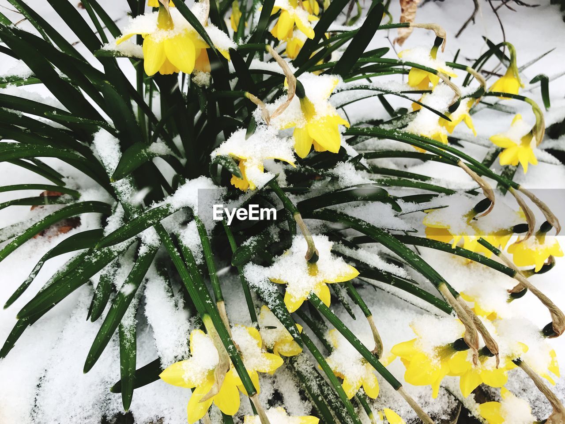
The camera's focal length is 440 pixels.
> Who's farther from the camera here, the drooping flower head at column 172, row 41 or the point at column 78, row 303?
the point at column 78, row 303
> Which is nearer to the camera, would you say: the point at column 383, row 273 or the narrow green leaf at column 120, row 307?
the narrow green leaf at column 120, row 307
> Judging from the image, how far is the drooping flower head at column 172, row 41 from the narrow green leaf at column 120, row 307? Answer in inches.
6.2 inches
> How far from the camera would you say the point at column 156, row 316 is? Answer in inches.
11.6 inches
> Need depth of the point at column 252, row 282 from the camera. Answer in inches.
11.2 inches
